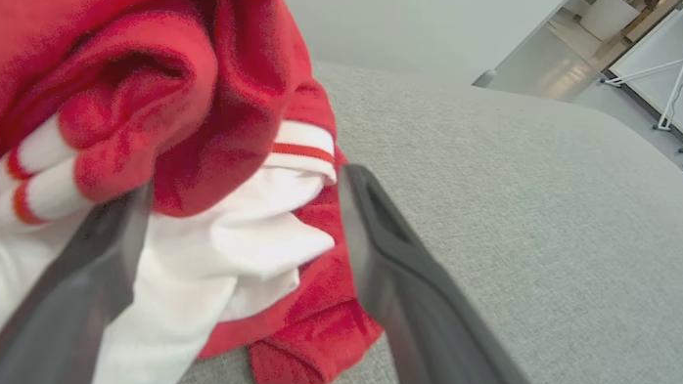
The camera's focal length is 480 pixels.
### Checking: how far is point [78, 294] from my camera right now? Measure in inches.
2.7 inches

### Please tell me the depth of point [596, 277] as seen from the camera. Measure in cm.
34.3 centimeters

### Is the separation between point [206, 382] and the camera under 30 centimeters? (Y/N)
Y

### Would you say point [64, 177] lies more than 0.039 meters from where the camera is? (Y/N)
Y

